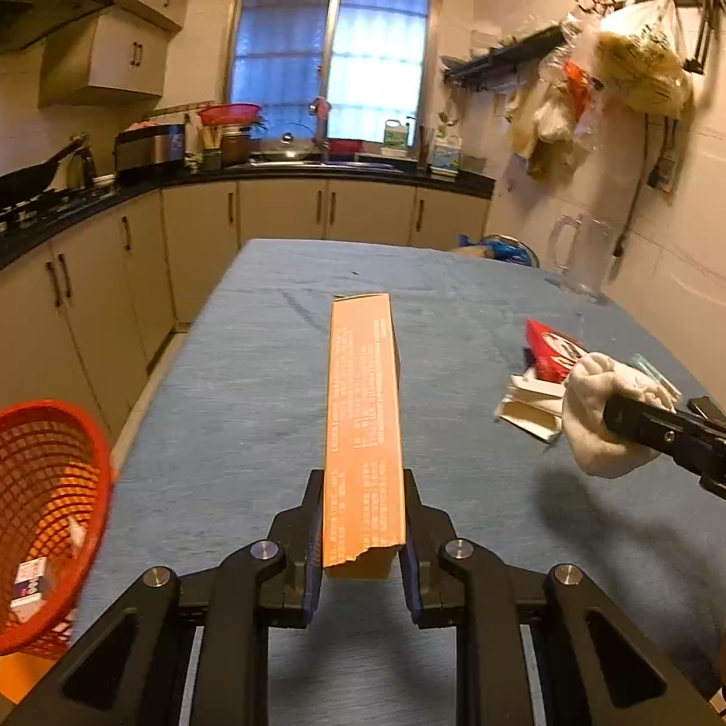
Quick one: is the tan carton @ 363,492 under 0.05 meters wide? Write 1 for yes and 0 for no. 1
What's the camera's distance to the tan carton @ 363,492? 95 millimeters
